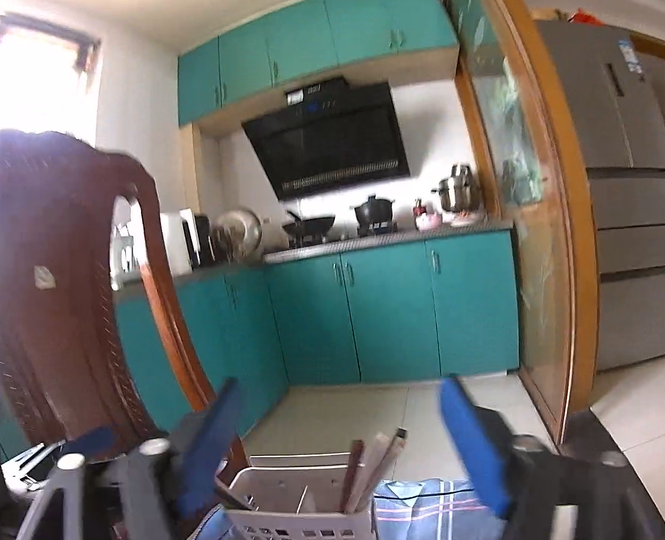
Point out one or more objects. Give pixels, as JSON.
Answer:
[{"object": "grey fridge", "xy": [628, 201]}]

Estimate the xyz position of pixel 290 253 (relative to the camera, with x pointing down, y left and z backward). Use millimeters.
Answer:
(-85, 216, -1661)

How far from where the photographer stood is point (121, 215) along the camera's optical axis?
1017mm

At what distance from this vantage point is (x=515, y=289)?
4.447 ft

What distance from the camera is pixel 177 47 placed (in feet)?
5.713

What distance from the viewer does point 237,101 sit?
1.733 metres

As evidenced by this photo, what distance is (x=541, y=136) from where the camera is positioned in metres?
0.826

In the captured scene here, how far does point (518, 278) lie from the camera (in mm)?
1352

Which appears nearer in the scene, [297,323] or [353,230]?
[297,323]

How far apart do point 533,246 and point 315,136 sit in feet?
4.638

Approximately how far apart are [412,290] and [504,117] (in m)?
0.908

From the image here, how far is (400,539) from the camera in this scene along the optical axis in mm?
285

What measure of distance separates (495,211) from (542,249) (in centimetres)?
62.8

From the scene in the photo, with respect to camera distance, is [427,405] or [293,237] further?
[293,237]

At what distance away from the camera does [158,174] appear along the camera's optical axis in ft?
5.350

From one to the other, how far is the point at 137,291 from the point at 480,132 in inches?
70.83

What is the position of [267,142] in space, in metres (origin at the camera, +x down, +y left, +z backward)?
(-0.843, 0.427, -2.000)

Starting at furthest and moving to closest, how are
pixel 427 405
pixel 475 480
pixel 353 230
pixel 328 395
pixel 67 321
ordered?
pixel 353 230 > pixel 328 395 > pixel 427 405 > pixel 67 321 > pixel 475 480
